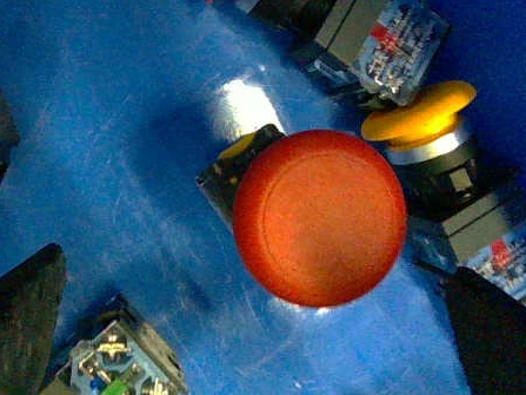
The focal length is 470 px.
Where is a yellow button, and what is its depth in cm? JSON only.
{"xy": [420, 112], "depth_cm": 14.2}
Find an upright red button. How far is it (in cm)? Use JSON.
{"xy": [320, 216], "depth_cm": 9.1}
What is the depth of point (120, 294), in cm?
15.7
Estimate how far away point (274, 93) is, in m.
0.17
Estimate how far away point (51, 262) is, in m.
0.10
